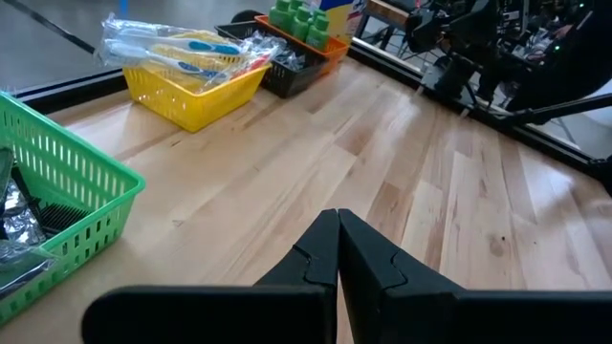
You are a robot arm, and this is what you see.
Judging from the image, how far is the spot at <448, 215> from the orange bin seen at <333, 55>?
My estimate is 33.6 centimeters.
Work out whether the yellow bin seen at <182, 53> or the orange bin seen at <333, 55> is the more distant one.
The orange bin, it's more distant.
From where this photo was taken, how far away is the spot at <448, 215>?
It's roughly 38.6 centimeters from the lens.
